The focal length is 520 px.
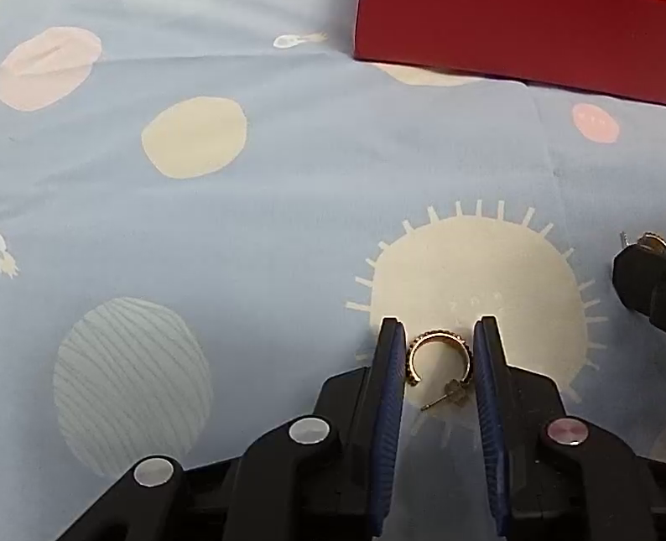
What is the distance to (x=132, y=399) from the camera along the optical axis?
12.5 centimetres

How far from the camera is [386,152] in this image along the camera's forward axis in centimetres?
15.5

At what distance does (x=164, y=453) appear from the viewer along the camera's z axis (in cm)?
11.9

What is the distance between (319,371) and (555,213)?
8.5 cm

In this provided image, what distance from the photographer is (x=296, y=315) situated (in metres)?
0.134

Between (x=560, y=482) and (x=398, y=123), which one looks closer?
(x=560, y=482)

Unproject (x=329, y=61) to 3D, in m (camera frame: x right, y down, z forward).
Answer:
(-0.003, -0.072, 0.169)

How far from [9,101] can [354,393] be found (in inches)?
6.64

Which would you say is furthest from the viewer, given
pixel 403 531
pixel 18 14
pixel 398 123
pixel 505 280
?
pixel 18 14

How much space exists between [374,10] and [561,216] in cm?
8.8

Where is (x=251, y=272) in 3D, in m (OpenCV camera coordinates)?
(-0.022, 0.001, 0.139)

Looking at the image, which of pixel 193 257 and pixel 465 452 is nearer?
pixel 465 452

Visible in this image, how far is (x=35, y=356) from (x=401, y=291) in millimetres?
106

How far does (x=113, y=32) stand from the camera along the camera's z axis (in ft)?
0.584

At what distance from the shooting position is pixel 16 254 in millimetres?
140

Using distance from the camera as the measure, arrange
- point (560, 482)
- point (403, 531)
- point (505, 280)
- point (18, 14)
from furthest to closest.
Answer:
point (18, 14) → point (505, 280) → point (403, 531) → point (560, 482)

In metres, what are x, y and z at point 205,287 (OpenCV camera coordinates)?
(-0.035, 0.005, 0.137)

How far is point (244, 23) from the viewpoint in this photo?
0.584 ft

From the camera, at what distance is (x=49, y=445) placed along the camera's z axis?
11.8 centimetres

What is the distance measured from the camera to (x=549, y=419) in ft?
0.272

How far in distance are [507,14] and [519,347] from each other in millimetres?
103

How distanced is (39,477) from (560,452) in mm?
125
